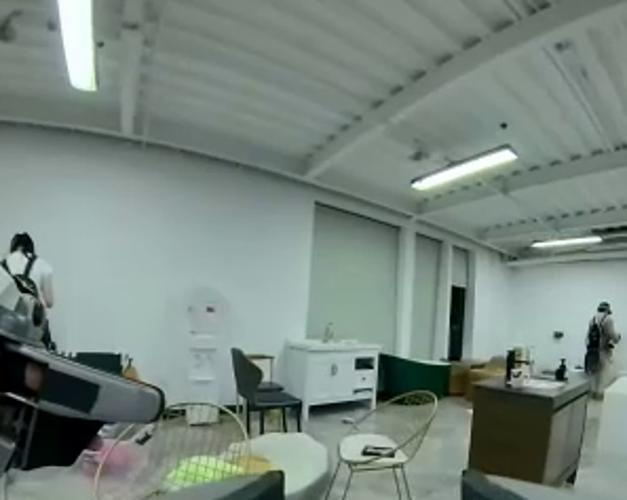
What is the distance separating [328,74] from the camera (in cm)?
230.1

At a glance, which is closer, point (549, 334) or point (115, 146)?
point (115, 146)

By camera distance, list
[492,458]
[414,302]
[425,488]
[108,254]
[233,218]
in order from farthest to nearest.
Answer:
[414,302]
[233,218]
[108,254]
[425,488]
[492,458]

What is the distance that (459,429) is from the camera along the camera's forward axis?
253.3 centimetres

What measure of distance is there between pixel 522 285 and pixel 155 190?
532.3 cm

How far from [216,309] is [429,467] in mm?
2275

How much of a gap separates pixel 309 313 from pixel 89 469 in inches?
103.98

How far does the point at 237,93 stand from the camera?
2.581 m

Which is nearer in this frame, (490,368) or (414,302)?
(490,368)

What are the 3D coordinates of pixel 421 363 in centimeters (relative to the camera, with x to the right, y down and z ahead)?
(128.2, 135.0, 348.6)

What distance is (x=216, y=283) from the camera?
3.171 metres

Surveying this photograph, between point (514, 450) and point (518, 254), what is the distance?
177.56 inches

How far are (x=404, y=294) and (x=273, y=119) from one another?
2.802 meters

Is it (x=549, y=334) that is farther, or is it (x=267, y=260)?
(x=549, y=334)

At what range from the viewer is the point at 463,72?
1.790 m

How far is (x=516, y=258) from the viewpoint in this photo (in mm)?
4805

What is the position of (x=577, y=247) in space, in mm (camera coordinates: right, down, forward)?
(4016, -226, 3960)

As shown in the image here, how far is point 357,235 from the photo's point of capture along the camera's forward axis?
4195 millimetres

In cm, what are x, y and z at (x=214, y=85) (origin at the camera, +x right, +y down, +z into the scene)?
(-79.4, -130.8, 248.8)

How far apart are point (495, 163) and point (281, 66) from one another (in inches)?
72.35

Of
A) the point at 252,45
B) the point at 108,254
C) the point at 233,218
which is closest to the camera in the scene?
the point at 252,45

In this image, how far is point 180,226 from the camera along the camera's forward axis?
312.0cm

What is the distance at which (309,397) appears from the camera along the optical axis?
290.6cm
